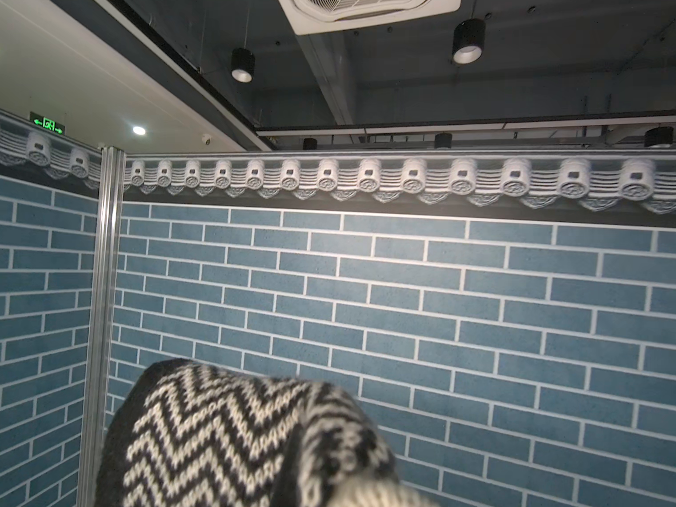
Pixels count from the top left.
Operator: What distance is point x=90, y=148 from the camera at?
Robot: 64.5 cm
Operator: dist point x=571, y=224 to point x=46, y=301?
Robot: 99.0 cm
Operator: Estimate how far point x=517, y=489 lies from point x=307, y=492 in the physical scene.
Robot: 61.5 cm
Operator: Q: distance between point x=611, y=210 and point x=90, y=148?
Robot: 101.0 cm
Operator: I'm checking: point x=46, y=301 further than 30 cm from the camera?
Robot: yep
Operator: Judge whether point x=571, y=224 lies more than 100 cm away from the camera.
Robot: nope
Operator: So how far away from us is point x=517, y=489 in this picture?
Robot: 50.9 cm
